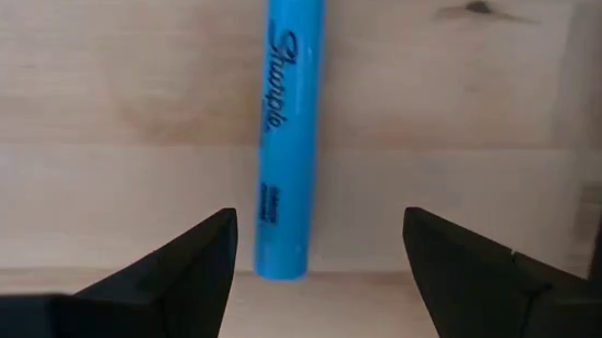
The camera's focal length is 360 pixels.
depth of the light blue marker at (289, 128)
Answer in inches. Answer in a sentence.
The estimated depth of the light blue marker at (289, 128) from the camera is 4.2 in.
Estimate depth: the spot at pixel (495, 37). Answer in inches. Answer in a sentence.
The camera is separated from the spot at pixel (495, 37) by 4.7 in.
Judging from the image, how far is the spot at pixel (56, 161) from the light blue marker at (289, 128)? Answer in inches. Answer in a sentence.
A straight line from the spot at pixel (56, 161) to the light blue marker at (289, 128) would be 3.5 in long.
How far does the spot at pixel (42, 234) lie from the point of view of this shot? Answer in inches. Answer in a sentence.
From the lens, the spot at pixel (42, 234) is about 5.2 in away.
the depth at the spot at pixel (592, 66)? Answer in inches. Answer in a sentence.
In camera coordinates, the spot at pixel (592, 66) has a depth of 4.9 in.
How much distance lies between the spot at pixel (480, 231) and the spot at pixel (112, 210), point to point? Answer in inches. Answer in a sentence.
The vector from the spot at pixel (480, 231) to the spot at pixel (112, 210) has a length of 5.5 in.
